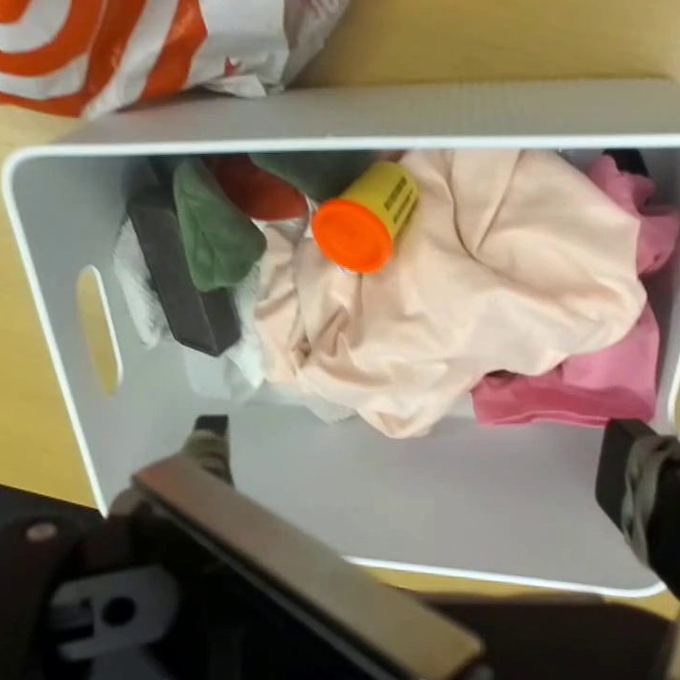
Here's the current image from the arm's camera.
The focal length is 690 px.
Query: From this vantage point, how far off is the pink cloth at [600, 388]? No need to be exact.
Result: 0.46 m
Query: Say how far the pink cloth at [600, 388] is from the green cloth at [222, 237]. No need to be exact.
Result: 0.27 m
Query: The green cloth at [222, 237] — real length? No need to be exact.
Result: 0.07 m
